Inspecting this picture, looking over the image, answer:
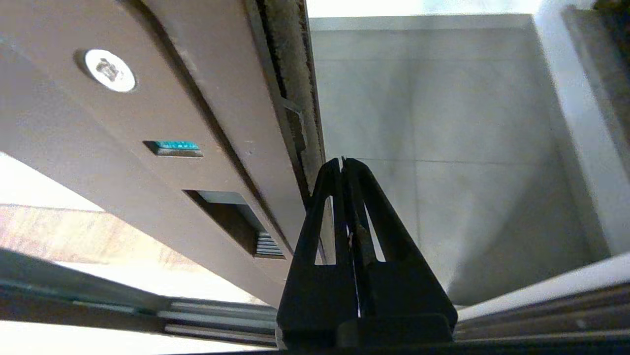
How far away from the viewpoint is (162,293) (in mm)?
1160

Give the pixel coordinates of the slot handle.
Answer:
[231,221]

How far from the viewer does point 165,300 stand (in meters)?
1.16
